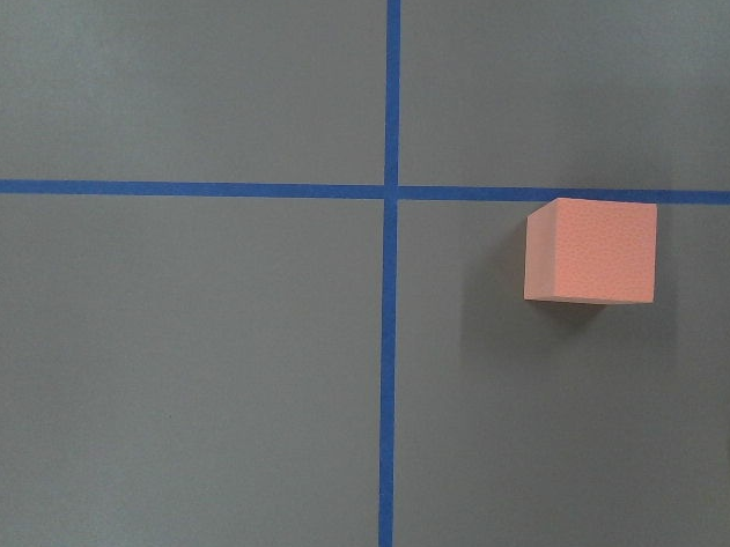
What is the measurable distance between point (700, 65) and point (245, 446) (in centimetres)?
43.1

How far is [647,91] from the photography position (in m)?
0.391

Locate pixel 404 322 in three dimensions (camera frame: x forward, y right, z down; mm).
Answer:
(384, 28, 35)

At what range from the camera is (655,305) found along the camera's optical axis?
1.256ft

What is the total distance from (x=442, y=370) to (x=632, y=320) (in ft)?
0.459

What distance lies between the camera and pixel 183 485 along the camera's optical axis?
38.0 cm

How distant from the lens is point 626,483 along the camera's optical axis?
0.376 m

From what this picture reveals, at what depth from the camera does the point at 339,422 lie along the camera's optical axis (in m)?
0.381

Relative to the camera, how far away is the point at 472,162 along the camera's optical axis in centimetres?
39.0

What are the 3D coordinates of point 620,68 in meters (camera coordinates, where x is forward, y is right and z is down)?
(0.393, 0.187, -0.150)

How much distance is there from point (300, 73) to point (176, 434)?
27.6 centimetres

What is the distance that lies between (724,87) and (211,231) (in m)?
0.390

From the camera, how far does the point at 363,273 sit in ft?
1.268

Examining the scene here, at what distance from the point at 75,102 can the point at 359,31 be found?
0.706 ft

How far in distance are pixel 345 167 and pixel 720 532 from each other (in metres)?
0.371

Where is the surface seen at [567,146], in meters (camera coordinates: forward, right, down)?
(0.390, 0.147, -0.092)

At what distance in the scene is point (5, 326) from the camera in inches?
15.25

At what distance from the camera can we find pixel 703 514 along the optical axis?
37.4cm
